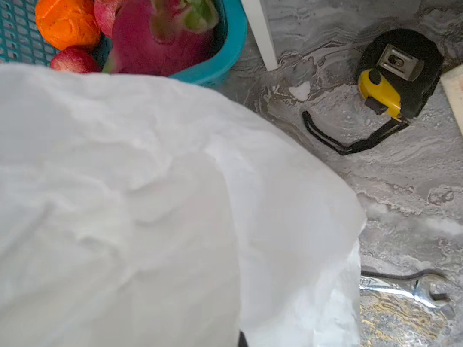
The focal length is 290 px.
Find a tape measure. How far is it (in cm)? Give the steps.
Location: (402, 61)
Edge pixels: (356, 72), (409, 124)
Span in the image = √((409 − 356)² + (124 − 72)²) = 74 px
Actual span ≈ 6.4 cm
Depth = focal length × actual span / span in the image = 290 × 6.4 / 74 = 25.1 cm
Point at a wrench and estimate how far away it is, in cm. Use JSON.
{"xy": [413, 286], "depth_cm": 26.7}
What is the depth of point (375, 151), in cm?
27.8
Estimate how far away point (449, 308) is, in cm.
25.9
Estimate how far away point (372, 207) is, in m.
0.277
